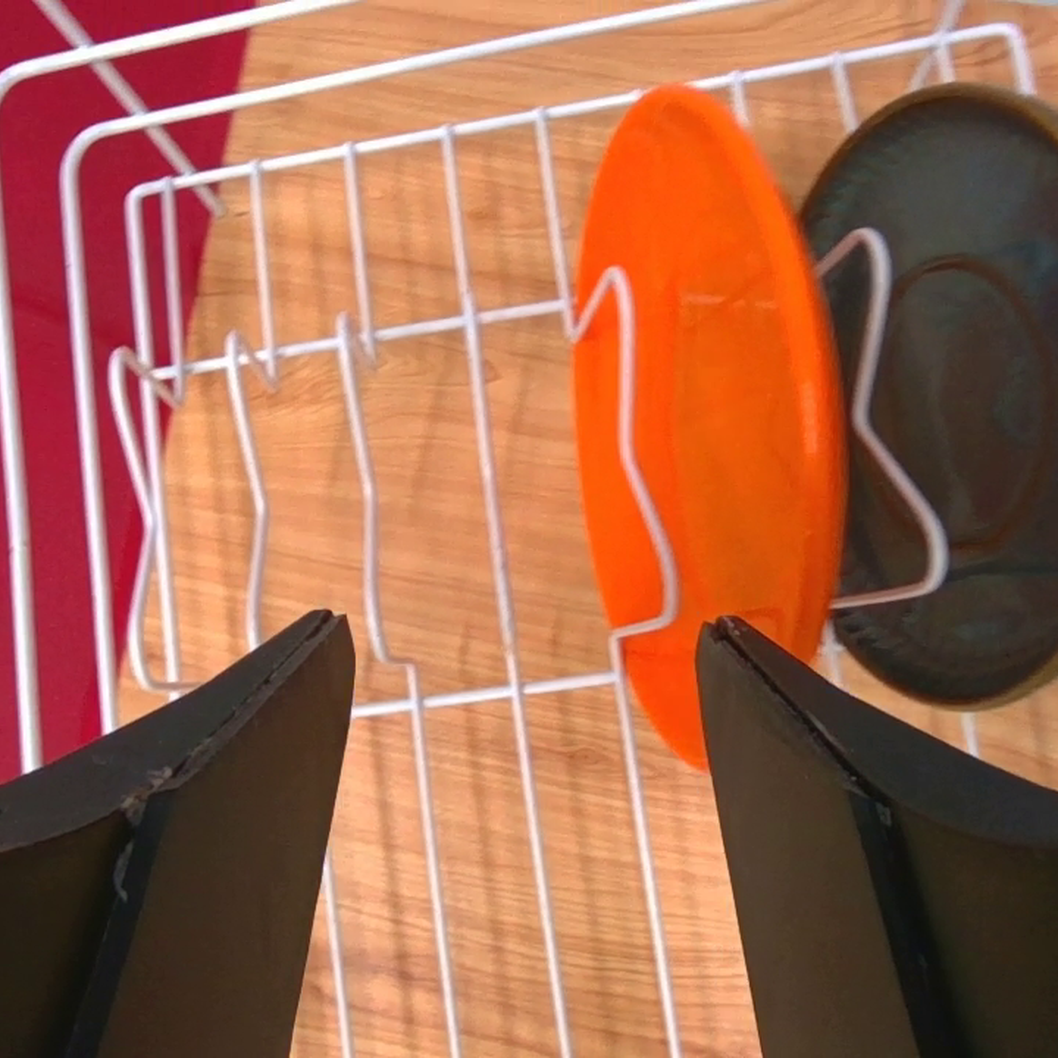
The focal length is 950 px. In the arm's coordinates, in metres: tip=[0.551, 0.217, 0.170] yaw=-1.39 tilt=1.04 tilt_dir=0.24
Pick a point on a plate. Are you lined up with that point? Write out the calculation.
Plate: at (1032, 362)
Spot straight below the gripper: (569, 652)
Error right in the image ~ 0.095 m
Error up in the image ~ 0.052 m
Image right, in the arm's axes = (cos(yaw), sin(yaw)) = (cos(-1.39), sin(-1.39)) = (0.180, -0.984)
Image up, in the arm's axes = (-sin(yaw), cos(yaw)) = (0.984, 0.180)
Move = error right * image right + error up * image up = 0.095 * (0.180, -0.984) + 0.052 * (0.984, 0.180) = (0.068, -0.084) m
Goal = tip + move = (0.551, 0.217) + (0.068, -0.084) = (0.619, 0.133) m
Length of the move = sqrt(0.068**2 + (-0.084)**2) = 0.108 m
Lined up (within 0.02 m)? 0.108 >= 0.02, so no
